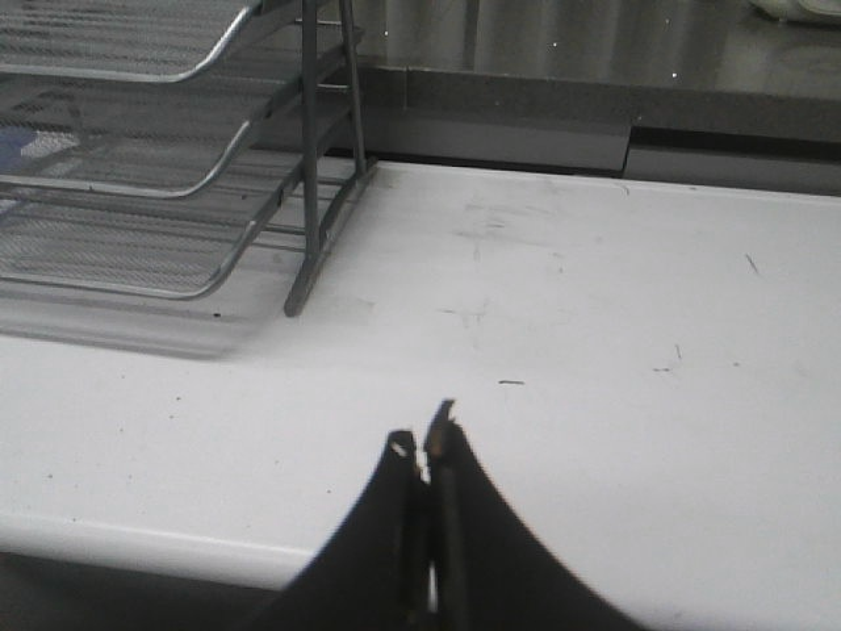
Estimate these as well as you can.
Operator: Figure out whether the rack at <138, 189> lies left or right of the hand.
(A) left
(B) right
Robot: (A) left
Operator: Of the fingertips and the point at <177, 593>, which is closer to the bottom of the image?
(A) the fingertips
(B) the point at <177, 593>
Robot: (B) the point at <177, 593>
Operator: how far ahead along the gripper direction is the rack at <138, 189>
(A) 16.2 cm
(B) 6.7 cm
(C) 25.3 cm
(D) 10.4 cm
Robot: (C) 25.3 cm
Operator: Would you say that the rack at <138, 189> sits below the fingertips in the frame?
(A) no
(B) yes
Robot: (A) no
